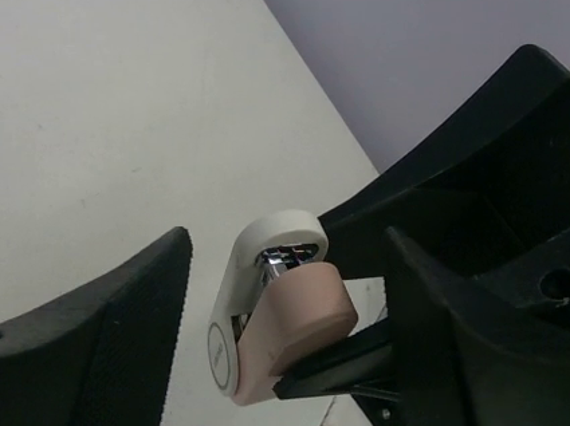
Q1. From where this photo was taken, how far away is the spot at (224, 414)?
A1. Roughly 40.2 centimeters

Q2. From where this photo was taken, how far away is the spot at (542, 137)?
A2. Roughly 17.0 centimeters

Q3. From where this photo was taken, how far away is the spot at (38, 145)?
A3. Roughly 38.4 centimeters

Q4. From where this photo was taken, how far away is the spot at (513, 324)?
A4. Roughly 8.1 centimeters

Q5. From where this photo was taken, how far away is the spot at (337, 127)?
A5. Roughly 74.4 centimeters

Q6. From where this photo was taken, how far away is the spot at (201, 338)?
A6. Roughly 41.8 centimeters

